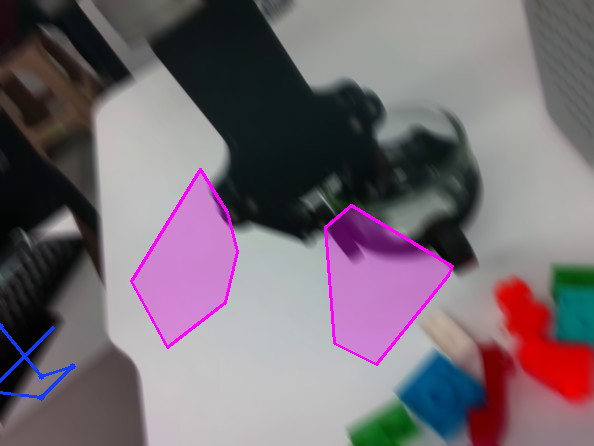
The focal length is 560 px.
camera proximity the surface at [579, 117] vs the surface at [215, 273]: the surface at [579, 117]
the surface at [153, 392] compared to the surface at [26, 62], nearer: the surface at [153, 392]
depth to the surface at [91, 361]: 762 millimeters
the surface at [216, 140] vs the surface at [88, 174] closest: the surface at [216, 140]
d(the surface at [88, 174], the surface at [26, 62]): 596 millimeters
